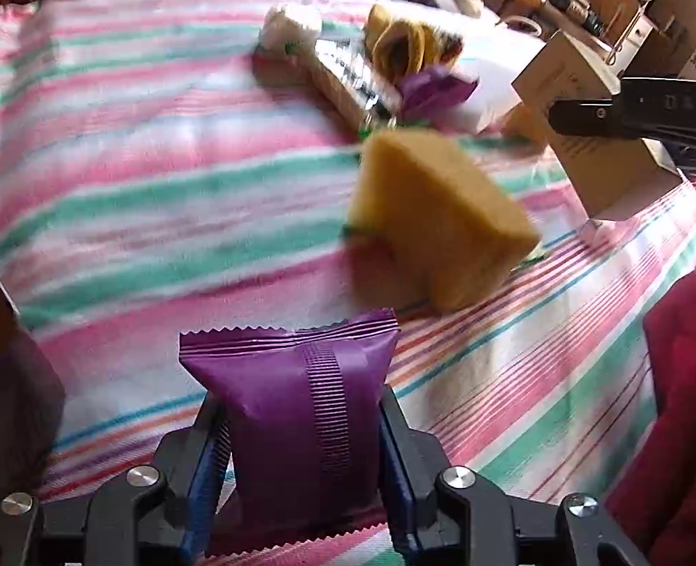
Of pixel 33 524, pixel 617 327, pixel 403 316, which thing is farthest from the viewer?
pixel 617 327

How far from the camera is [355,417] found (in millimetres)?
97

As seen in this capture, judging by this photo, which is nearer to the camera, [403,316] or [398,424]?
[398,424]

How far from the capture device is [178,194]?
0.609 feet

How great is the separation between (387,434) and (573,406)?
0.15 m

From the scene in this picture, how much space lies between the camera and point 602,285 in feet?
0.86

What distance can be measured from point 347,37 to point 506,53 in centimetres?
28.4

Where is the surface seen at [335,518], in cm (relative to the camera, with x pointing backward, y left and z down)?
(-9.4, 0.2, 5.8)

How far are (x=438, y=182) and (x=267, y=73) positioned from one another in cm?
17.4

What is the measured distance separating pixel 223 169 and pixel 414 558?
0.19m

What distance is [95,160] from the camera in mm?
180

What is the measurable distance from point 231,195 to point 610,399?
233 mm

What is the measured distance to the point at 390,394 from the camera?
0.11 m

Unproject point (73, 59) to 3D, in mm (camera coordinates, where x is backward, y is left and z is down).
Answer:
(-221, 185, -156)

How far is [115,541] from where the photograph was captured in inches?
2.14

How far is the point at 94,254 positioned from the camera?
0.15m

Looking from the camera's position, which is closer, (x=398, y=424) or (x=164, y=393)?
(x=398, y=424)

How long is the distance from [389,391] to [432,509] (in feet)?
0.14

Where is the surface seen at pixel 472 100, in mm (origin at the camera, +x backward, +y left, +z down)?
(-293, -96, -136)

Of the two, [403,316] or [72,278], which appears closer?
[72,278]

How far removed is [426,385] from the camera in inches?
6.80

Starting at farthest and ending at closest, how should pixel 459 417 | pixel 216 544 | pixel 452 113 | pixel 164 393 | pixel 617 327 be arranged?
1. pixel 452 113
2. pixel 617 327
3. pixel 459 417
4. pixel 164 393
5. pixel 216 544

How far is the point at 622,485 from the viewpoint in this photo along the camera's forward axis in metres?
0.18
